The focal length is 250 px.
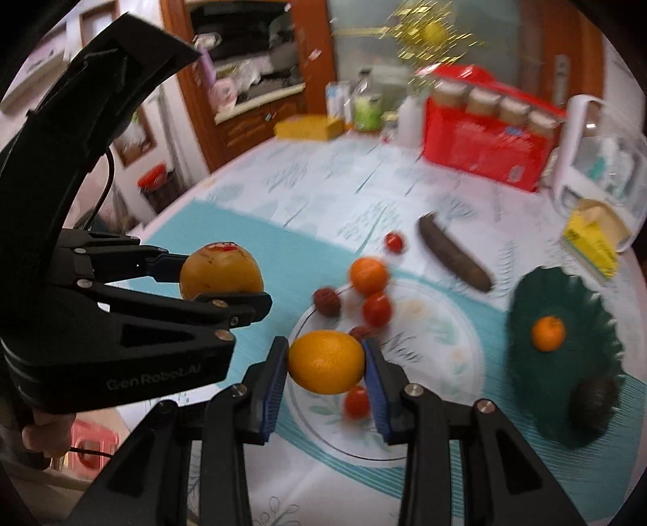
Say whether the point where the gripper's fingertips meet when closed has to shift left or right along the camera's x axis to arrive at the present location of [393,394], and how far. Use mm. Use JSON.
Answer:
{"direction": "right", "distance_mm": 22}

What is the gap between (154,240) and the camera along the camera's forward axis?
0.394 meters

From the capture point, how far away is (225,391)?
0.243 ft

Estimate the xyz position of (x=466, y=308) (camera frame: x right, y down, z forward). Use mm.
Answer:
(158, 33, 243)

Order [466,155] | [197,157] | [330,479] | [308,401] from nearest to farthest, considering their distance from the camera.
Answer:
[330,479] → [308,401] → [466,155] → [197,157]

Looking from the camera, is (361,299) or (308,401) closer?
(308,401)

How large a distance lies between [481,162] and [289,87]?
1.729 m

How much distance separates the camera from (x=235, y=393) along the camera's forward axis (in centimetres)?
7.4

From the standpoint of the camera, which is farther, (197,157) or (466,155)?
(197,157)

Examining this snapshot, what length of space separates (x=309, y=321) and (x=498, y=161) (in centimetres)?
47.1

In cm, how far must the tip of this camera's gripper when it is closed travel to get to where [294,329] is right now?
12.8

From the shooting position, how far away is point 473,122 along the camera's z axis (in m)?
0.326

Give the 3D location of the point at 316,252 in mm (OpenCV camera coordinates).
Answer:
(-11, -33, 319)

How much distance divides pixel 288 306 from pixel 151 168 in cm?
156.8

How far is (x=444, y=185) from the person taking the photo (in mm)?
398

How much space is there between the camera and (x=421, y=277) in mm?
276

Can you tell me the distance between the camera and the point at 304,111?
1639 millimetres

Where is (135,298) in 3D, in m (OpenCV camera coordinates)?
(-0.066, 0.007, 0.067)

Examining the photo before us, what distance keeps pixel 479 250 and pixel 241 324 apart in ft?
1.043

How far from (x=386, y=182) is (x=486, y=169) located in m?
0.228

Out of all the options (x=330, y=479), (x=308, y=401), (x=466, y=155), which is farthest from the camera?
(x=466, y=155)

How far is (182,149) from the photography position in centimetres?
115.2

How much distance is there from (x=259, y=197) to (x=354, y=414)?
1.271 ft

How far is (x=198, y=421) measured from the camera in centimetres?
6.3

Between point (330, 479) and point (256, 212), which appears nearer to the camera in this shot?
point (330, 479)

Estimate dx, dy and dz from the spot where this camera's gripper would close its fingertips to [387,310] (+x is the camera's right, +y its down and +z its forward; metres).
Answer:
(0.058, -0.006, 0.099)

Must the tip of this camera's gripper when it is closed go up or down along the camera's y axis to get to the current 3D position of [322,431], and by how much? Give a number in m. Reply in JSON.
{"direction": "down", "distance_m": 0.096}
